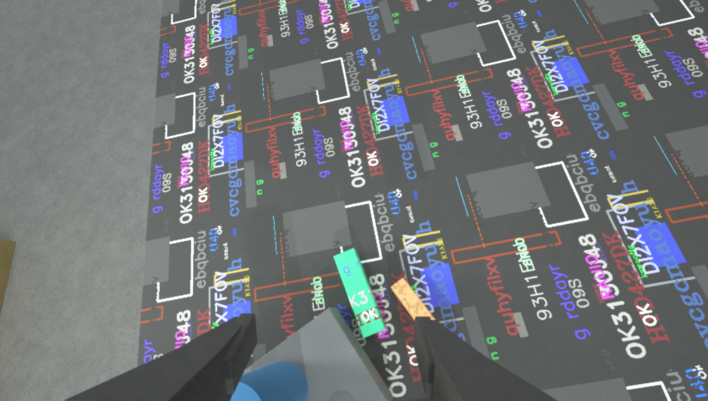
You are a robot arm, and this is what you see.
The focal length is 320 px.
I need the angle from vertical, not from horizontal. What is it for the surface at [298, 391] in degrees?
0 degrees
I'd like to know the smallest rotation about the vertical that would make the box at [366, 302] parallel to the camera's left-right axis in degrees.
69 degrees
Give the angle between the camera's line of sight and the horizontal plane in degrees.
69 degrees
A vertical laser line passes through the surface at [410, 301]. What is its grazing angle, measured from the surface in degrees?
89 degrees
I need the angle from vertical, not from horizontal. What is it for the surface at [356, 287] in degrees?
90 degrees
